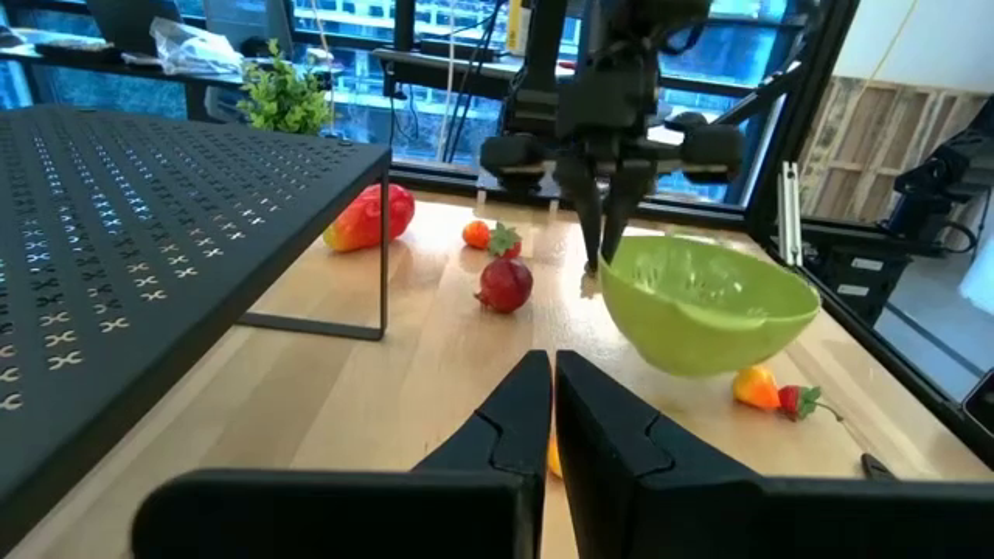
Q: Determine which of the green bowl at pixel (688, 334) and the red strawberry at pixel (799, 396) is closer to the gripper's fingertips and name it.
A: green bowl
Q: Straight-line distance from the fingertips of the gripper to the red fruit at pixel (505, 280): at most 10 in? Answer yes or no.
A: no
